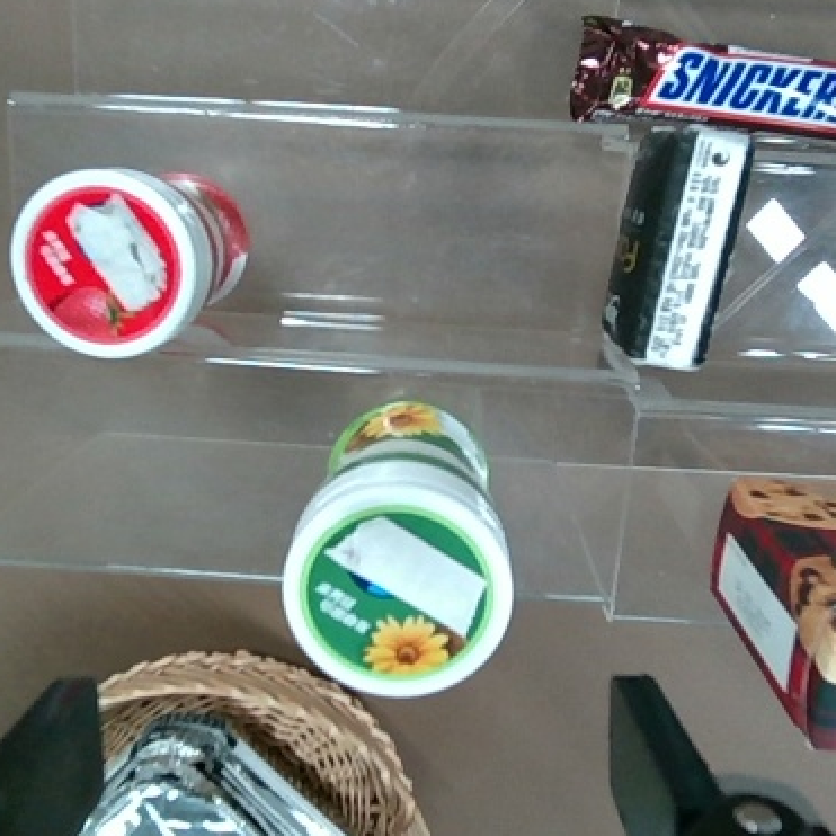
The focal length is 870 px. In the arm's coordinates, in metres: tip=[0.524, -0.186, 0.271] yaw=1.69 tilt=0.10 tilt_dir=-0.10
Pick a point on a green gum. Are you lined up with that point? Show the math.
Green gum: at (399, 566)
Going straight down, the gripper lands at: (377, 569)
Gap right in the picture ≈ 0.006 m
Gap up in the picture ≈ 0.001 m
Picture right, in the arm's axes = (cos(yaw), sin(yaw)) = (cos(1.69), sin(1.69)) = (-0.119, 0.993)
Picture up, in the arm's axes = (-sin(yaw), cos(yaw)) = (-0.993, -0.119)
Move = gap right * picture right + gap up * picture up = 0.006 * (-0.119, 0.993) + 0.001 * (-0.993, -0.119) = (-0.002, 0.006) m
Goal = tip + move = (0.524, -0.186) + (-0.002, 0.006) = (0.522, -0.180) m
Distance to move = sqrt((-0.002)^2 + 0.006^2) = 0.006 m
Lined up (within 0.02 m)? 0.006 < 0.02, so yes
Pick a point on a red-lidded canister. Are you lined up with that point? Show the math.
Red-lidded canister: at (113, 262)
Going straight down, the gripper lands at: (377, 569)
Gap right in the picture ≈ -0.077 m
Gap up in the picture ≈ 0.068 m
Picture right, in the arm's axes = (cos(yaw), sin(yaw)) = (cos(1.69), sin(1.69)) = (-0.119, 0.993)
Picture up, in the arm's axes = (-sin(yaw), cos(yaw)) = (-0.993, -0.119)
Move = gap right * picture right + gap up * picture up = -0.077 * (-0.119, 0.993) + 0.068 * (-0.993, -0.119) = (-0.058, -0.085) m
Goal = tip + move = (0.524, -0.186) + (-0.058, -0.085) = (0.466, -0.271) m
Distance to move = sqrt((-0.058)^2 + (-0.085)^2) = 0.103 m
Lined up (within 0.02 m)? 0.103 >= 0.02, so no
